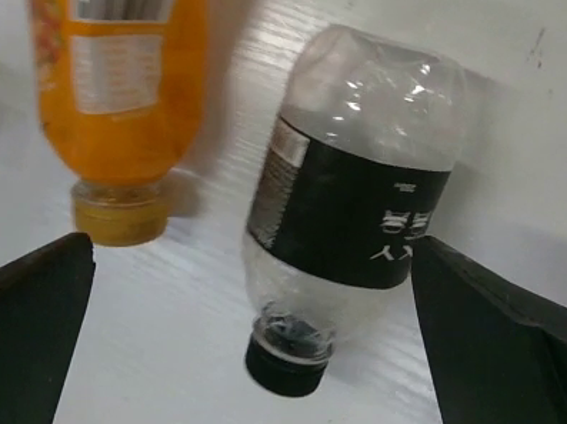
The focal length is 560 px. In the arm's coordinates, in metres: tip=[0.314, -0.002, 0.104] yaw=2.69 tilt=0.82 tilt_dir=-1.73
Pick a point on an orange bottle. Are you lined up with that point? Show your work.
Orange bottle: pixel (117, 12)
Going straight down, the gripper lands at: (285, 224)
Offset right in the picture ~ -0.056 m
Offset up in the picture ~ 0.070 m
Picture right, in the arm's axes = (cos(yaw), sin(yaw)) = (cos(2.69), sin(2.69)) = (-0.900, 0.436)
Picture up, in the arm's axes = (-sin(yaw), cos(yaw)) = (-0.436, -0.900)
Move = offset right * picture right + offset up * picture up = -0.056 * (-0.900, 0.436) + 0.070 * (-0.436, -0.900) = (0.020, -0.087) m
New position = tip + move = (0.314, -0.002) + (0.020, -0.087) = (0.334, -0.089) m
Distance to move = sqrt(0.020**2 + (-0.087)**2) = 0.089 m
Lined up (within 0.02 m)? 0.089 >= 0.02, so no
